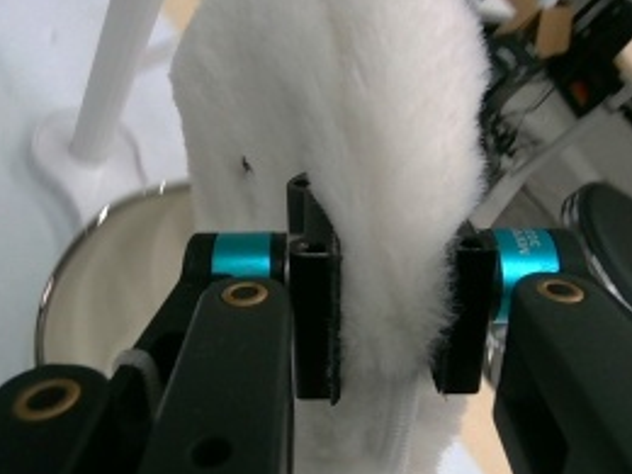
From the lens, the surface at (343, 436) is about 4.2 in away.
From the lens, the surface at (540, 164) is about 65.6 in away.
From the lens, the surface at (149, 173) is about 12.8 in away.
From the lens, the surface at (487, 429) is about 14.3 in away.
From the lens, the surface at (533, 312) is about 2.8 in away.
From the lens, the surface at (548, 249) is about 3.5 in away.
